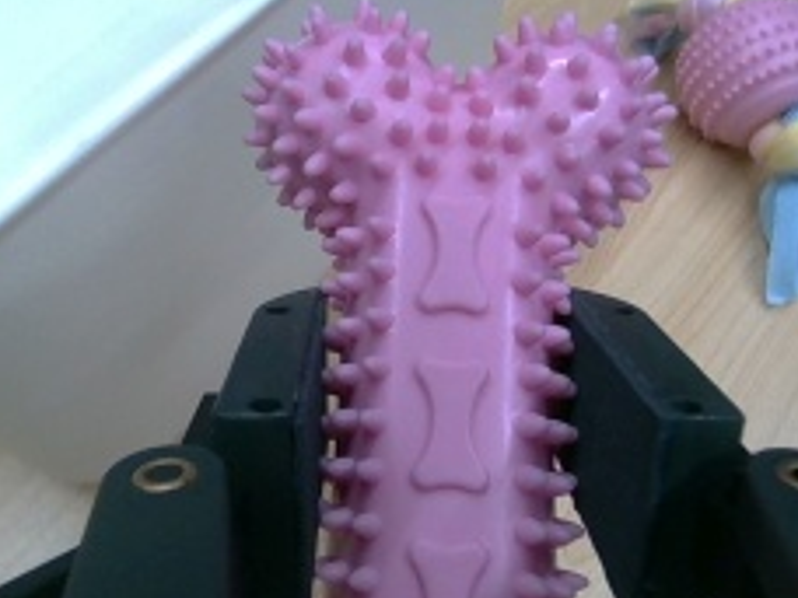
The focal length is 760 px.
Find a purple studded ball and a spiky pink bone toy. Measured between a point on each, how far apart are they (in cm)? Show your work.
Purple studded ball: at (757, 61), depth ≈ 27.9 cm
Spiky pink bone toy: at (453, 176), depth ≈ 8.5 cm
Gap across the image ≈ 15.5 cm
Depth gap = 27.9 - 8.5 = 19.4 cm
Total distance = √(gap across the image² + depth gap²) = √(15.5² + 19.4²) = 24.8 cm
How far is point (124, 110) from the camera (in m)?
0.137
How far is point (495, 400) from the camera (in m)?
0.078
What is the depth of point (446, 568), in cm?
7.2
